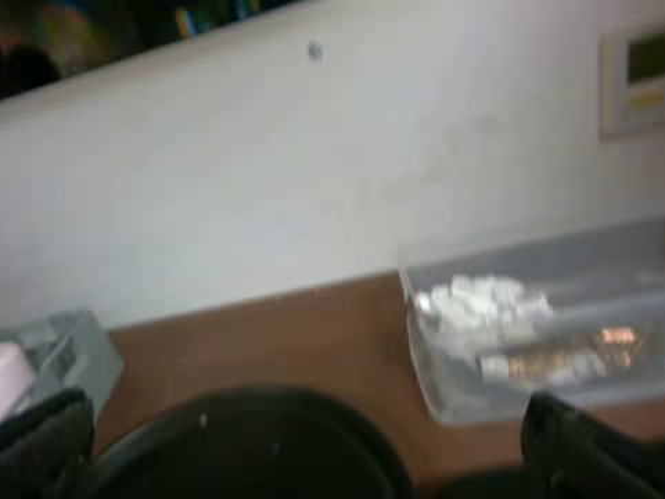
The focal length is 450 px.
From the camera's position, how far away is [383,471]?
38.4cm

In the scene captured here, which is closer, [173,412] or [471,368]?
[471,368]

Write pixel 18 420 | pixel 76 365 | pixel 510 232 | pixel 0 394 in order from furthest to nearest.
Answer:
pixel 510 232 > pixel 76 365 > pixel 0 394 > pixel 18 420

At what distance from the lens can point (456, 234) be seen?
68.0 cm

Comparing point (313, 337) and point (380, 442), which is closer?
point (380, 442)

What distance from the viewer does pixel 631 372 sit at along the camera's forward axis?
1.309 feet

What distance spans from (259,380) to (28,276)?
18.17 inches

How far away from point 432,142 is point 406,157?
40 mm

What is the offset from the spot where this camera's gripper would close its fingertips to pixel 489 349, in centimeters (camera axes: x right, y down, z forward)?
(13.5, 4.8, 28.3)

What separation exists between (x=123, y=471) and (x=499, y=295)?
0.441 meters

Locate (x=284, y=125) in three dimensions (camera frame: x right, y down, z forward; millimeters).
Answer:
(-66, -170, 613)

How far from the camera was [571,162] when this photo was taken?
63.2cm

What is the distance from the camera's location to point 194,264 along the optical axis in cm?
70.2

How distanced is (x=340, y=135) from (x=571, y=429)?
572mm

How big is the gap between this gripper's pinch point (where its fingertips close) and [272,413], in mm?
414

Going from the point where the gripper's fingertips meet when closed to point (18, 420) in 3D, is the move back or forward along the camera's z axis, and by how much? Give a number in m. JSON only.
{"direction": "back", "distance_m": 0.023}

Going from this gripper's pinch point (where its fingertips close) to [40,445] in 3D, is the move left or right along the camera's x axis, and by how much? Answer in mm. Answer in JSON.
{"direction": "left", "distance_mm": 44}

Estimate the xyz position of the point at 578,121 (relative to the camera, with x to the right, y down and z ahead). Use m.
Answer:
(0.323, -0.169, 0.608)

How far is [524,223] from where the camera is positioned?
26.47 inches

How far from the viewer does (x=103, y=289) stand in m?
0.720

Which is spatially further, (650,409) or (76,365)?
(76,365)

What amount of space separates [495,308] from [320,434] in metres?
0.224

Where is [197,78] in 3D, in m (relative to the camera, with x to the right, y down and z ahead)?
(-0.181, -0.229, 0.588)

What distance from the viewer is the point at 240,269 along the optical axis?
706mm

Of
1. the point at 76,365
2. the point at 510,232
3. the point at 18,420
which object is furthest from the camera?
the point at 510,232

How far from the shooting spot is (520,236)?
2.230ft

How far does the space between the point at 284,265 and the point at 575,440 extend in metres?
0.635
